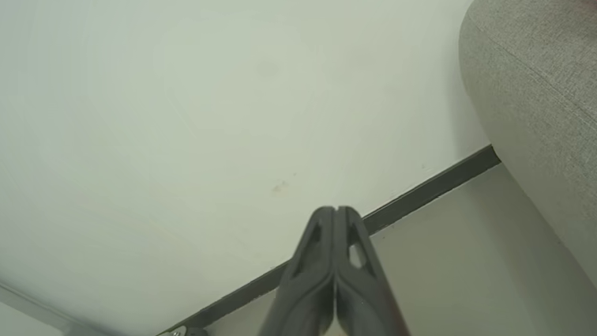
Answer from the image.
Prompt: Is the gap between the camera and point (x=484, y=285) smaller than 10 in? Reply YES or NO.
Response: NO

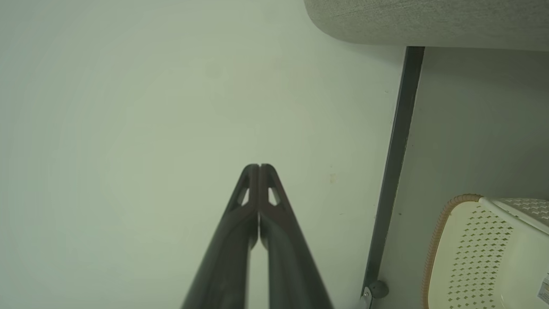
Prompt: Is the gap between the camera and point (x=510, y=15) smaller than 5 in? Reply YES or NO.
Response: NO

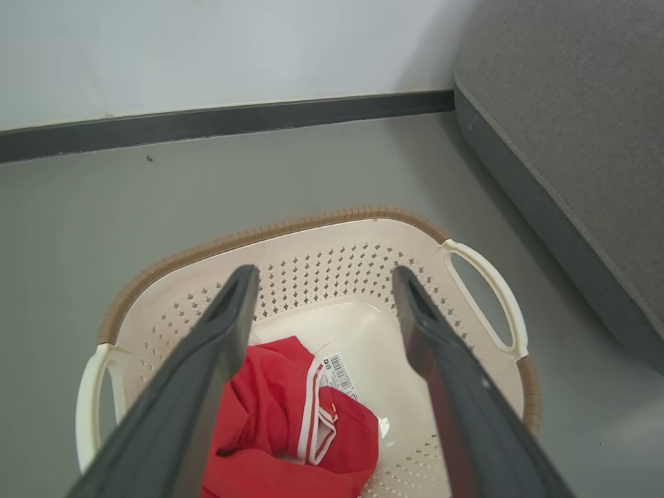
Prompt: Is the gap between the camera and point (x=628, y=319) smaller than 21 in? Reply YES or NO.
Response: YES

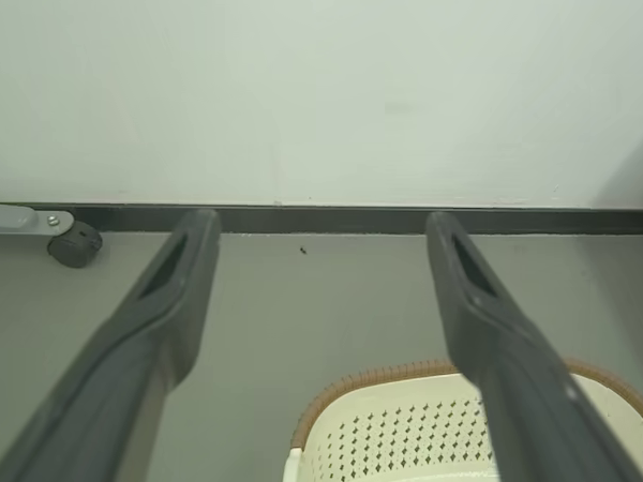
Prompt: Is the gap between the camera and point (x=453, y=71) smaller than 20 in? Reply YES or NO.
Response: NO

